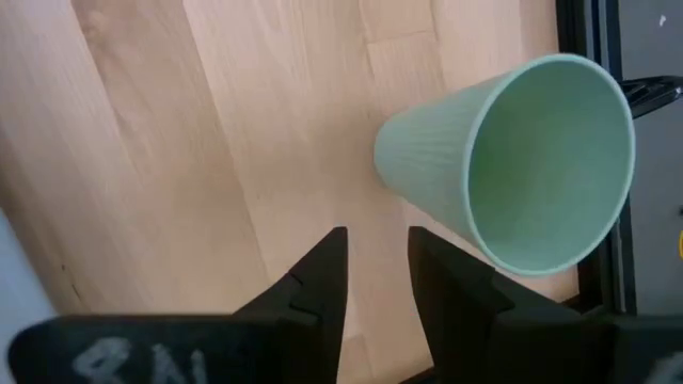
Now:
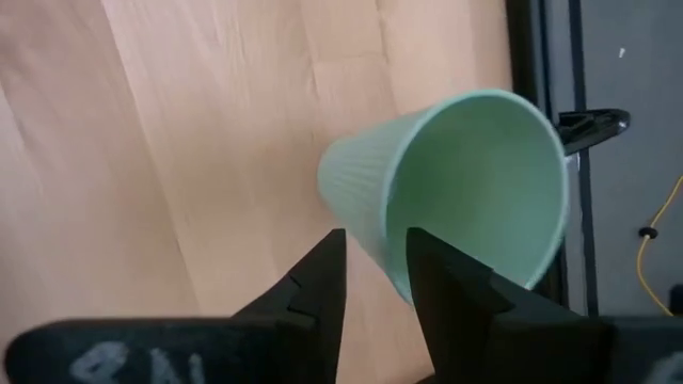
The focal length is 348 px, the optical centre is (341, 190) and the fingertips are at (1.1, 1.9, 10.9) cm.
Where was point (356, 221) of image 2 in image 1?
[430, 198]
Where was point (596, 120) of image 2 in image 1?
[648, 87]
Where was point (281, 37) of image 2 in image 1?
[338, 21]
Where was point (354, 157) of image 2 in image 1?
[420, 129]
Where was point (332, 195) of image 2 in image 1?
[392, 171]
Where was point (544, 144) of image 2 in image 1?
[616, 112]
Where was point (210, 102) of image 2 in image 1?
[276, 85]
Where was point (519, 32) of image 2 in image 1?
[566, 2]
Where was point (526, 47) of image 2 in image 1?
[574, 16]
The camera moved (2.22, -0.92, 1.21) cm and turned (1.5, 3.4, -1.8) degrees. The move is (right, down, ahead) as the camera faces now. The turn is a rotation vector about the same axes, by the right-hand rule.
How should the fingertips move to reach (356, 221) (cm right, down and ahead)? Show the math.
Match in image 1: (430, 198)
Lens distortion: small
Corrected for the turn = (430, 198) rotated by (-1.5, -3.4, 1.8) degrees = (408, 209)
Parallax in x = 408 - 356 = 52 px
Pixels from centre = 408 - 341 = 67 px
Depth = (focal length * move right - pixels from centre * move ahead) / parallax = (348 * 2.22 - 67 * 1.21) / 52 = (772.56 - 81.07) / 52 = 691.49 / 52 = 13.3 cm
Right of the camera = (x - centre x) * depth / focal length = (356 - 341) * 13.3 / 348 = 0.6 cm
Down from the camera = (y - centre y) * depth / focal length = (221 - 190) * 13.3 / 348 = 1.2 cm
From the fingertips = (right, down, depth) - fingertips = (0.6, 1.2, 13.3) - (1.1, 1.9, 10.9) = (-0.5, -0.7, 2.4) cm
Would the fingertips close on that exact spot? no
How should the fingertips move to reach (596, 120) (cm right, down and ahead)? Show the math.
Match in image 1: (648, 87)
Lens distortion: small
Corrected for the turn = (648, 87) rotated by (-1.5, -3.4, 1.8) degrees = (614, 110)
Parallax in x = 614 - 596 = 18 px
Pixels from centre = 614 - 341 = 273 px
Depth = (focal length * move right - pixels from centre * move ahead) / parallax = (348 * 2.22 - 273 * 1.21) / 18 = (772.56 - 330.33) / 18 = 442.23 / 18 = 24.6 cm
Right of the camera: about 18.3 cm
Down from the camera: about -5.1 cm
From the fingertips = (right, down, depth) - fingertips = (18.3, -5.1, 24.6) - (1.1, 1.9, 10.9) = (17.2, -7.0, 13.7) cm
Would the fingertips close on that exact spot? no
